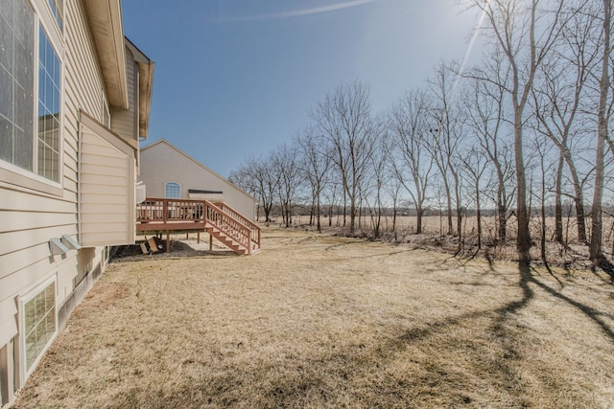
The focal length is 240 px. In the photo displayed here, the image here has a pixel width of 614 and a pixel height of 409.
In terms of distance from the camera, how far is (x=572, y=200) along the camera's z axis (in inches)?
364

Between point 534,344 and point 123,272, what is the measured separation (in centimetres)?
770

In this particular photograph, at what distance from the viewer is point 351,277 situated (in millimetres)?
5773

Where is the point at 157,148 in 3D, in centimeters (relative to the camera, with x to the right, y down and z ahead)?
(-973, -363, 1559)

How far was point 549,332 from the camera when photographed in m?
3.12

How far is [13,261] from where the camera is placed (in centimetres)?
178

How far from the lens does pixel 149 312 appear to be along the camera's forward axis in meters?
3.56

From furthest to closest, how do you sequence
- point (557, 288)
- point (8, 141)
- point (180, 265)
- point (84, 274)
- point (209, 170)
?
point (209, 170), point (180, 265), point (557, 288), point (84, 274), point (8, 141)

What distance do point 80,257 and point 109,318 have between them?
1110 millimetres

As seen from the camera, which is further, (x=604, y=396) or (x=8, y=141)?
(x=604, y=396)

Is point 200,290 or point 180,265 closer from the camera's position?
point 200,290

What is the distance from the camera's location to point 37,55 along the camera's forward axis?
2.14m

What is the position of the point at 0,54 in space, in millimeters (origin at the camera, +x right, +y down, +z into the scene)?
(-2025, -995, 1578)

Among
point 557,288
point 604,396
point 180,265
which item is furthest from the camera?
point 180,265

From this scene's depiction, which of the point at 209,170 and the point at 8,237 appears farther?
the point at 209,170

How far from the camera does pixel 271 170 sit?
114 feet

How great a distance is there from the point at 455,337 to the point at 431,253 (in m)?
7.35

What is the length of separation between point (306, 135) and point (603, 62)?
18.8m

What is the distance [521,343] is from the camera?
284cm

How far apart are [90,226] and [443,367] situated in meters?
4.92

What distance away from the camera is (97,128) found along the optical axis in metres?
3.77

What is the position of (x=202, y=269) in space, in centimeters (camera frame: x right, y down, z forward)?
(-271, 170, 622)

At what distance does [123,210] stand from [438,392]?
4.77 meters
